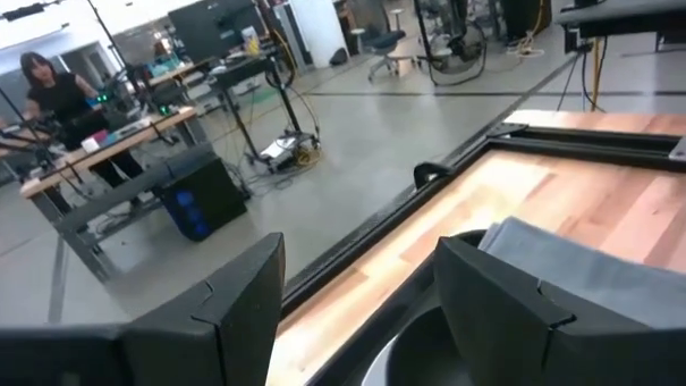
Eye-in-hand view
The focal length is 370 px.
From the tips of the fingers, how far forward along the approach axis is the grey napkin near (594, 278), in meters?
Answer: about 0.245 m
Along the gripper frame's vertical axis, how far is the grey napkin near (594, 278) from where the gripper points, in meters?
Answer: down: 0.178 m
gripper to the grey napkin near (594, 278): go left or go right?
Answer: right
